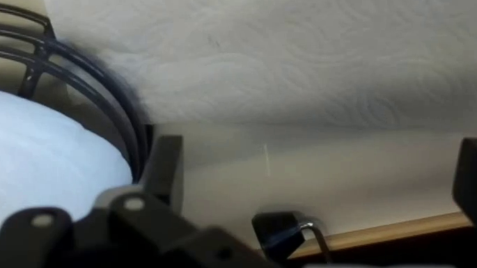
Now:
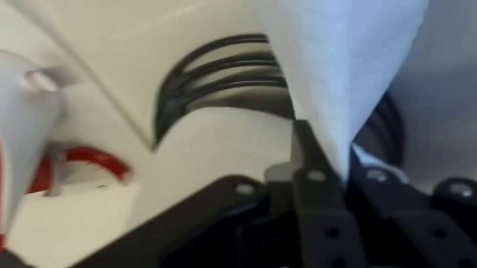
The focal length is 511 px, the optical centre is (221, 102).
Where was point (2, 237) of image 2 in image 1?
out of view
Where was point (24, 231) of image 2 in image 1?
out of view
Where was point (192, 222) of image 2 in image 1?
on the gripper
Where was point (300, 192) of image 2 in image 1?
on the gripper
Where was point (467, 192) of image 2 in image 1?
on the gripper
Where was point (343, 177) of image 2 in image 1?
on the gripper
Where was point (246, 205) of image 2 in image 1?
on the gripper
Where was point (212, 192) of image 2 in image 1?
on the gripper
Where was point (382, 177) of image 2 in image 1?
on the gripper
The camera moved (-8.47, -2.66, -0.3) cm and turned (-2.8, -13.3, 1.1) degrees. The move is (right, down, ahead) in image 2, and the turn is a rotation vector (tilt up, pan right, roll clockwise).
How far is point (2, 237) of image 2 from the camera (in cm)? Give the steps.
Match in image 1: out of view, so can't triangulate
Estimated depth ≈ 31.2 cm
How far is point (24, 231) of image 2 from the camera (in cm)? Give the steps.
Match in image 1: out of view, so can't triangulate
Estimated depth ≈ 53.2 cm
